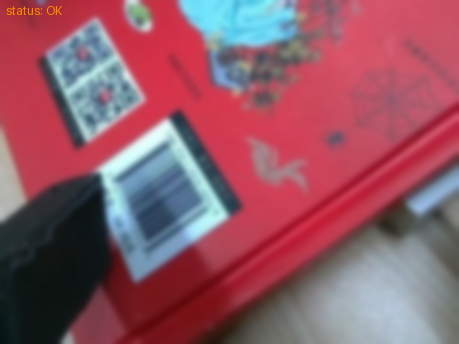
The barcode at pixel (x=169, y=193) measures 1.5 cm across.
